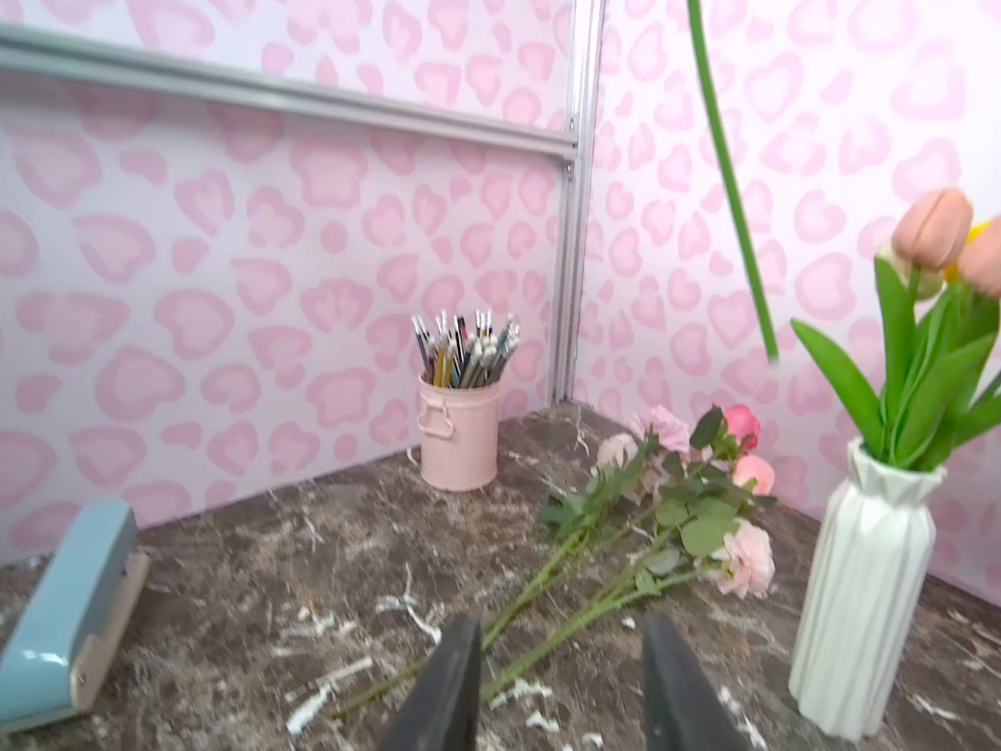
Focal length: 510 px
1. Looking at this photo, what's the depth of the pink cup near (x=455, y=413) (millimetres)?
Maybe 554 mm.
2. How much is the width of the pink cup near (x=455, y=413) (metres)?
That'd be about 0.085 m.
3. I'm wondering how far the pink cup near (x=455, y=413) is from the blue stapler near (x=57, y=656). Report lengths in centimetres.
Looks like 33.1 cm.
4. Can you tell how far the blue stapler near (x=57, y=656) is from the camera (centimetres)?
I'd estimate 30.1 cm.
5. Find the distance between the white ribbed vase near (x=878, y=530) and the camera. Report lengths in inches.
It's 12.0 in away.
